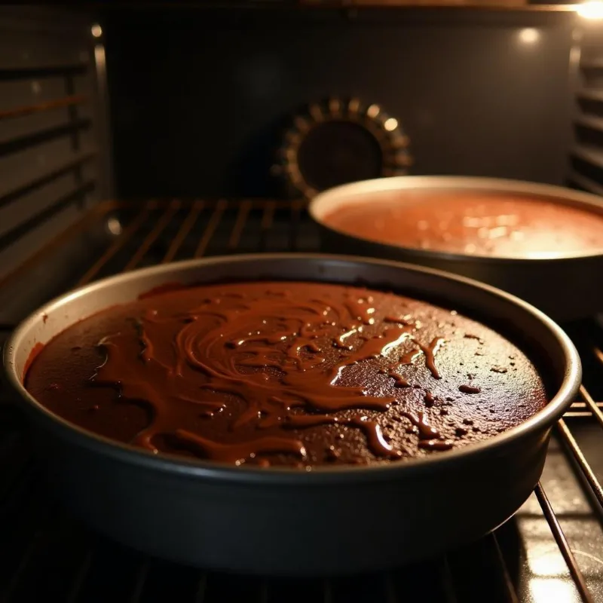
the chocolate cake at (285,376) z-depth (m) ... 0.49
the chocolate cake at (285,376) measured length (m) ... 0.22
